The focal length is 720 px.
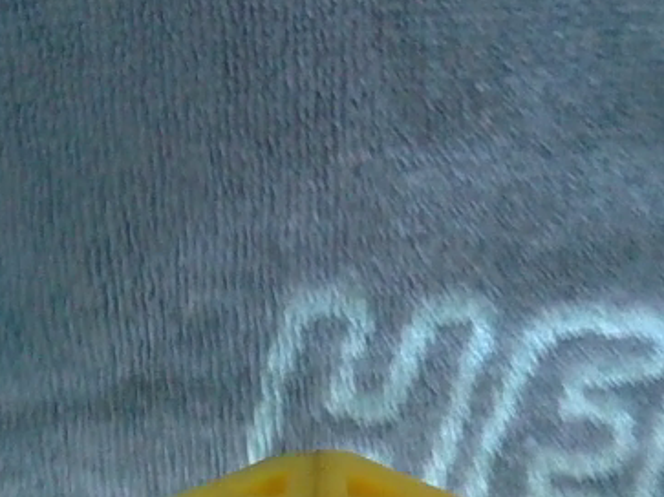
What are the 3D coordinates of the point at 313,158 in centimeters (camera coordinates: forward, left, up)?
(10.4, 0.3, 1.3)

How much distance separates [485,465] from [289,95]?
75mm

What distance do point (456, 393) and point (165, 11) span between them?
0.077m

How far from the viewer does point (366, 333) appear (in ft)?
0.378

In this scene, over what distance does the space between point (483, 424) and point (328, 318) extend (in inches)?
1.42

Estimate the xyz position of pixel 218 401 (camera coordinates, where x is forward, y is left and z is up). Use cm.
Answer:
(11.3, 1.8, -2.4)

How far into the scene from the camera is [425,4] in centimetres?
9.9

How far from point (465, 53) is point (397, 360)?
0.049 meters

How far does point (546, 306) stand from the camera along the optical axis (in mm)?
121

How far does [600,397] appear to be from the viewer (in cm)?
13.1

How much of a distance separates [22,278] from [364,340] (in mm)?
52

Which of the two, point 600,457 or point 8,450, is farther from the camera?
point 600,457

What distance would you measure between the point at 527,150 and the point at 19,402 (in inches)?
3.38

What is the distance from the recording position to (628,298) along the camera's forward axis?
0.409 feet

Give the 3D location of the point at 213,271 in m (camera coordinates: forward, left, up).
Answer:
(0.106, 0.018, -0.003)

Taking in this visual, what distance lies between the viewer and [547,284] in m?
0.120

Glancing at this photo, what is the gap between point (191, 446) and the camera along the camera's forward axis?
4.53 inches

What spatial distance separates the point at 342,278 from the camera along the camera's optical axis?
0.365ft

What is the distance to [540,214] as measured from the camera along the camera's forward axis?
0.115m
